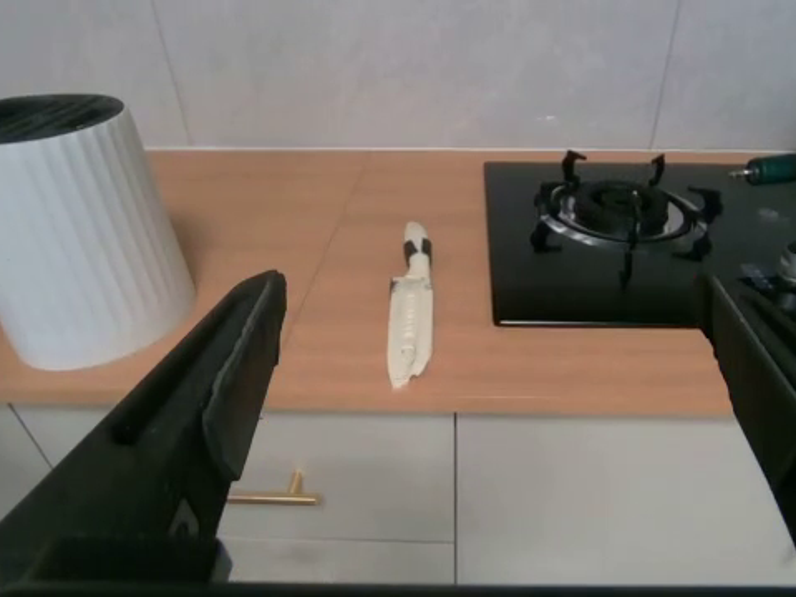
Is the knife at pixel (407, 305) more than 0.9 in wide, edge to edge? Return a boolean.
True
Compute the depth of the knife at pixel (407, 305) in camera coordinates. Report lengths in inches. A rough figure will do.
Around 20 in.
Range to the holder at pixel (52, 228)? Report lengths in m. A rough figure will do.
Around 0.41 m.
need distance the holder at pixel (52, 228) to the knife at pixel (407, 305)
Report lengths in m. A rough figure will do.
Around 0.29 m.
